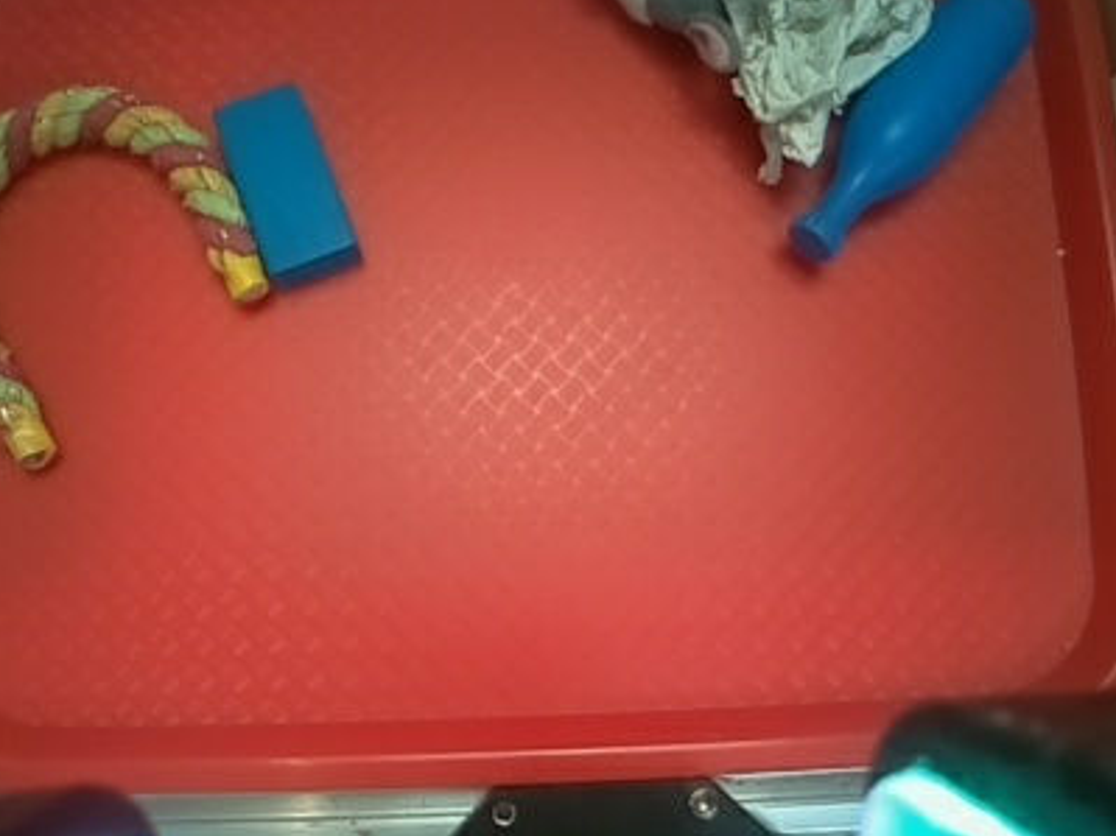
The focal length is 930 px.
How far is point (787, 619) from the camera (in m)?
0.304
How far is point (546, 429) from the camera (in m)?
0.309
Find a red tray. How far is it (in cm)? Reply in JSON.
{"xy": [527, 644], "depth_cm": 30.2}
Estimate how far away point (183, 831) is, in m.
0.301
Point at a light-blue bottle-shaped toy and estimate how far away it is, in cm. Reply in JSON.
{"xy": [918, 113], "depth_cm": 29.6}
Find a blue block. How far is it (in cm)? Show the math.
Location: (289, 183)
Endpoints: (244, 203), (330, 170)
Apparent size = sqrt((330 - 244)^2 + (203 - 170)^2) = 92 px
Physical size ≈ 3.1 cm
Depth = focal length * physical size / apparent size = 930 * 3.1 / 92 = 31.3 cm
